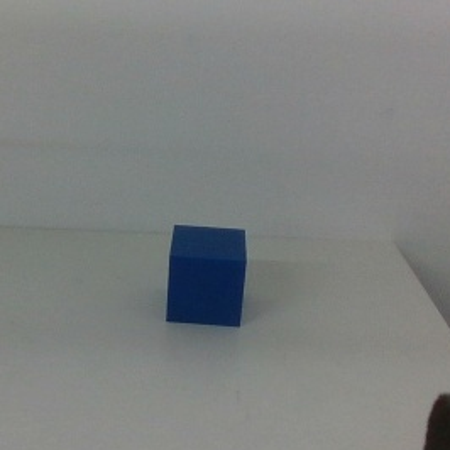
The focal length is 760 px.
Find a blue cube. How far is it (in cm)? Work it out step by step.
Location: (207, 264)
Edge pixels: (203, 324), (210, 227)
Size in pixels = sqrt((210 - 203)^2 + (324 - 227)^2) = 97 px
True size: about 6.7 cm
Distance = focal length * true size / size in pixels = 760 * 6.7 / 97 = 52.5 cm
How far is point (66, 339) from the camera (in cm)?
49.6
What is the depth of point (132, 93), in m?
0.605
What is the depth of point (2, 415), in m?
0.422
